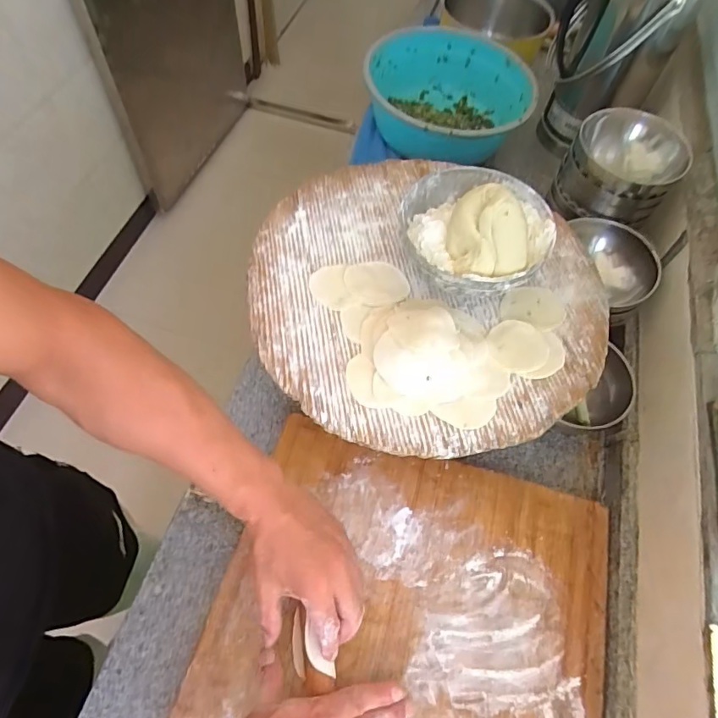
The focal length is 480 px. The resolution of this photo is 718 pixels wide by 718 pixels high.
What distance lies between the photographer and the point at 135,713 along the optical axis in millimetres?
457

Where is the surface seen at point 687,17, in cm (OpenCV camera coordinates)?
(46.2, -48.1, 67.5)

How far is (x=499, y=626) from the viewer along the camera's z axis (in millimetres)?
490

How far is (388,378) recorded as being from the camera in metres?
0.499

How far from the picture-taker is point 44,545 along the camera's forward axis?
501 mm

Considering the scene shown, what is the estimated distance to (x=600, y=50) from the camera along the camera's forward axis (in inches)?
28.72

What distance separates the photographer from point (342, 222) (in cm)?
61.1

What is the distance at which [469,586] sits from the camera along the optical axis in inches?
19.90

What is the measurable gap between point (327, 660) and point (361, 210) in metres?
0.506

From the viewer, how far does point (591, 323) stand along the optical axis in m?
0.551

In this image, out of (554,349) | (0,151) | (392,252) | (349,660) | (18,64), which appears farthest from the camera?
(0,151)

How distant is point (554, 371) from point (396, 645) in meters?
0.326

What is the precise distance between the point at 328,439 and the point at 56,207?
4.289ft

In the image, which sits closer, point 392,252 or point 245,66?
point 392,252

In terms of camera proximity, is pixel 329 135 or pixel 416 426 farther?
pixel 329 135

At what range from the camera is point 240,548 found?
20.21 inches

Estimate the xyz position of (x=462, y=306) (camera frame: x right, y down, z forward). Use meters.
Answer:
(0.121, -0.062, 0.559)

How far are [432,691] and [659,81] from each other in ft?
3.034

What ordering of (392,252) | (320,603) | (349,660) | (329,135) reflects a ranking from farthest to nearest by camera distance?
(329,135), (392,252), (349,660), (320,603)

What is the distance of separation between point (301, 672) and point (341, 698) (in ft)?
0.183

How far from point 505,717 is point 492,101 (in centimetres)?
92.9

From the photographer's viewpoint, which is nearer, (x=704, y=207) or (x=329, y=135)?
(x=704, y=207)

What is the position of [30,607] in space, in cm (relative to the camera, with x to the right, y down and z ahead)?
(-32.4, 24.5, 47.3)
